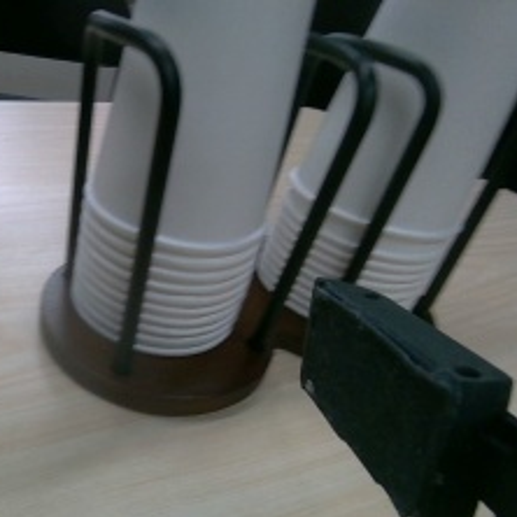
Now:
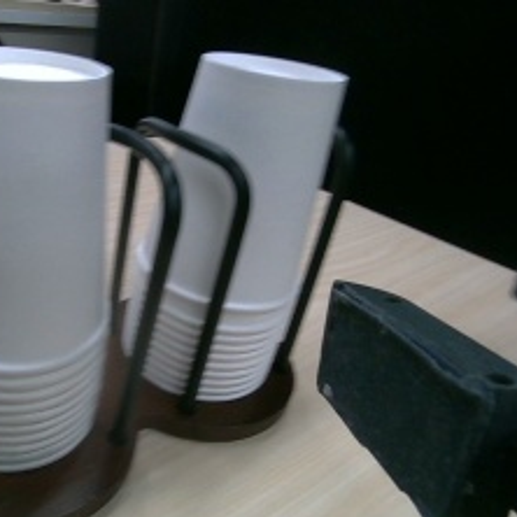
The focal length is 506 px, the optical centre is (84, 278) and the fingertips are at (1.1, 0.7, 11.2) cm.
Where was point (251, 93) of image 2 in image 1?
[457, 3]
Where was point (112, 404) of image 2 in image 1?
[250, 319]
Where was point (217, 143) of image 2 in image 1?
[412, 51]
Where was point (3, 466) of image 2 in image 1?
[151, 348]
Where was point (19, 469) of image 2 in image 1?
[164, 354]
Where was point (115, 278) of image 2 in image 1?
[269, 194]
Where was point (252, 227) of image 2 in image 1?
[431, 146]
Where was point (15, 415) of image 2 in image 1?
[177, 295]
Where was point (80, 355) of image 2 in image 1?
[244, 246]
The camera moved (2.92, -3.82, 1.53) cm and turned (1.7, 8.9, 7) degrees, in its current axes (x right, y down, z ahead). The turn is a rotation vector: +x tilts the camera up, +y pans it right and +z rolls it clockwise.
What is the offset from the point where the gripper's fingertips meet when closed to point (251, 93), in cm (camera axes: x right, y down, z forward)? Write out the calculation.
Same point in image 1: (457, 3)
Lens distortion: small
Corrected for the turn = (457, 3) rotated by (-1.7, -8.9, -7) degrees = (313, 11)
Shift in y = 11 - 93 = -82 px
Pixels from centre = 11 - 278 = -267 px
Depth = (focal length * move down - pixels from centre * move ahead) / shift = (506 * (-3.82) - (-267) * 1.53) / (-82) = (-1932.92 - (-408.51)) / (-82) = -1524.41 / (-82) = 18.6 cm
Right of the camera = (x - centre x) * depth / focal length = (251 - 84) * 18.6 / 506 = 6.1 cm
Down from the camera = (y - centre y) * depth / focal length = (93 - 278) * 18.6 / 506 = -6.8 cm
From the fingertips = (right, down, depth) - fingertips = (6.1, -6.8, 18.6) - (1.1, 0.7, 11.2) = (5.0, -7.5, 7.4) cm
Is that point where the fingertips would close? no
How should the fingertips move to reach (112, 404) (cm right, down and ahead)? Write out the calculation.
Same point in image 1: (250, 319)
Lens distortion: small
Corrected for the turn = (250, 319) rotated by (-1.7, -8.9, -7) degrees = (171, 317)
Shift in y = 317 - 404 = -87 px
Pixels from centre = 317 - 278 = 39 px
Depth = (focal length * move down - pixels from centre * move ahead) / shift = (506 * (-3.82) - 39 * 1.53) / (-87) = (-1932.92 - 59.67) / (-87) = -1992.59 / (-87) = 22.9 cm
Right of the camera = (x - centre x) * depth / focal length = (112 - 84) * 22.9 / 506 = 1.3 cm
Down from the camera = (y - centre y) * depth / focal length = (404 - 278) * 22.9 / 506 = 5.7 cm
From the fingertips = (right, down, depth) - fingertips = (1.3, 5.7, 22.9) - (1.1, 0.7, 11.2) = (0.2, 5.0, 11.7) cm
Is that point where the fingertips would close? no
